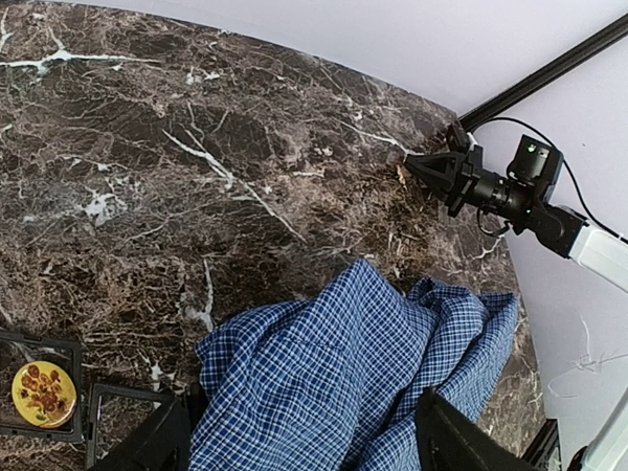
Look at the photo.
distance gripper fingertips→the cloth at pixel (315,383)? [cm]
Answer: It measures 14.9 centimeters.
